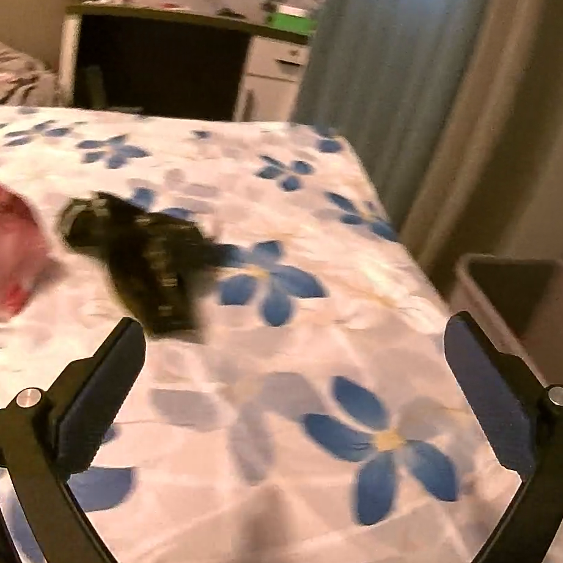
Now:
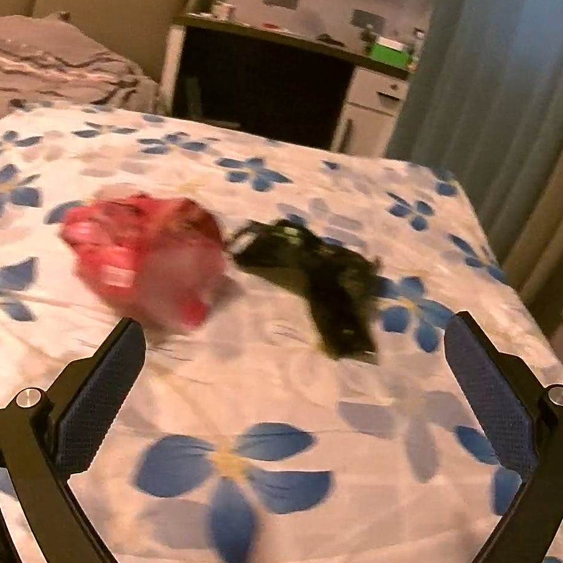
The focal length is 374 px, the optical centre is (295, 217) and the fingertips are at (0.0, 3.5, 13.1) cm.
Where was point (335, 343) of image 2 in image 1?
[152, 321]
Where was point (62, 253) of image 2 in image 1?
out of view
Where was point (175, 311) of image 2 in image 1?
out of view
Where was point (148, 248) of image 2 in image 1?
out of view
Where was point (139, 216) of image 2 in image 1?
out of view
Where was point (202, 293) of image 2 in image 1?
[21, 278]
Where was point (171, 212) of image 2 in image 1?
out of view
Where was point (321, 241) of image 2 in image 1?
[143, 210]
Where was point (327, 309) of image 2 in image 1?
[142, 284]
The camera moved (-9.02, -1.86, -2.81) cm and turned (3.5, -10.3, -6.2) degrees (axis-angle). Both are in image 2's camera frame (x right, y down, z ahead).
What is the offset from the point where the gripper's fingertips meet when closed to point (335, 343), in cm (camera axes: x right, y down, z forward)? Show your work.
Same point in image 1: (152, 321)
Lens distortion: too large to triangulate
Estimated depth ≈ 26.4 cm
Right of the camera ≈ 3.0 cm
Down from the camera ≈ 9.4 cm
From the fingertips = (right, down, depth) - fingertips = (3.0, 9.4, 26.4) - (0.0, 3.5, 13.1) = (3.0, 5.9, 13.3) cm
Would the fingertips close on that exact spot? no
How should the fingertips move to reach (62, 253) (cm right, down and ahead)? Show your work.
Same point in image 1: out of view, so can't triangulate
Estimated depth ≈ 27.0 cm
Right of the camera ≈ -19.7 cm
Down from the camera ≈ 3.1 cm
From the fingertips = (right, down, depth) - fingertips = (-19.7, 3.1, 27.0) - (0.0, 3.5, 13.1) = (-19.7, -0.4, 13.9) cm
Would the fingertips close on that exact spot? no
